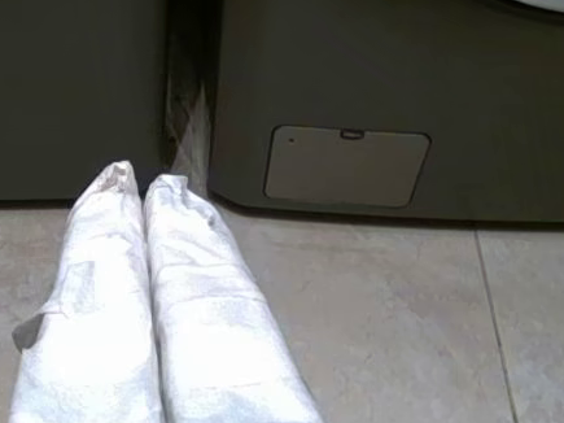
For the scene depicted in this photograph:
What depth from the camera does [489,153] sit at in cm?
102.2

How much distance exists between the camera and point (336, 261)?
1063 millimetres

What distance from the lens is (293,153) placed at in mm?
1014

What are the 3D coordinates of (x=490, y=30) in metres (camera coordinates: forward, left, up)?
(0.896, -0.190, 0.172)

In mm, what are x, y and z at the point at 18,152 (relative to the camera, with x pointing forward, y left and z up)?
(991, 316, 74)

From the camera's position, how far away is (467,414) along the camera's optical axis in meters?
0.940

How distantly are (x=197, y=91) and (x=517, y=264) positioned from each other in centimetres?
43.6

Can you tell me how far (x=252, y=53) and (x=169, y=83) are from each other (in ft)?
0.472

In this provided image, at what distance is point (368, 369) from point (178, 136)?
378mm

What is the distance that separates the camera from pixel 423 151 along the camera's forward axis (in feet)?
3.325

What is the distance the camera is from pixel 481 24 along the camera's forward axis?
0.891m

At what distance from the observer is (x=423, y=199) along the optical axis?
3.515ft

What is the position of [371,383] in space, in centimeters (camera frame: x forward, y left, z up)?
(95.1, -9.1, -18.5)

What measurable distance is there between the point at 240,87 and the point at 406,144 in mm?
197

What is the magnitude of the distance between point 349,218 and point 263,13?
32.7 centimetres

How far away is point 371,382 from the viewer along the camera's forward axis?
0.951m

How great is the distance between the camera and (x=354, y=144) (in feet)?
3.294
